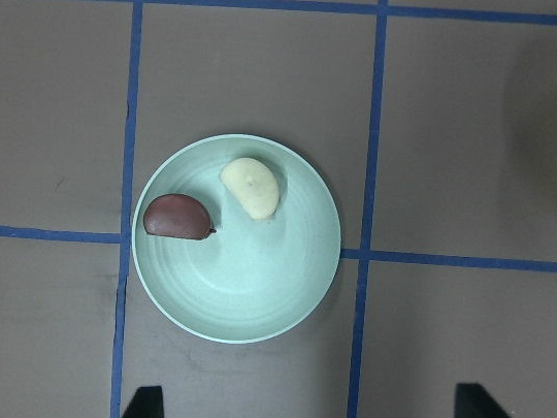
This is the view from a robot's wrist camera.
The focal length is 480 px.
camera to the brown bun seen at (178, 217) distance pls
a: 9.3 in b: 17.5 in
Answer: b
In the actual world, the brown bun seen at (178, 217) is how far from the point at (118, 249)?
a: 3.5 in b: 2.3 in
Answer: a
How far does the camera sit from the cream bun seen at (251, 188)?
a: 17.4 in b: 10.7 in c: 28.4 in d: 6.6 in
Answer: a
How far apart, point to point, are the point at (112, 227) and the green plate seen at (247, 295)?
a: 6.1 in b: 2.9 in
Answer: a
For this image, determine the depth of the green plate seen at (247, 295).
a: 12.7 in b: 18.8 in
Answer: b
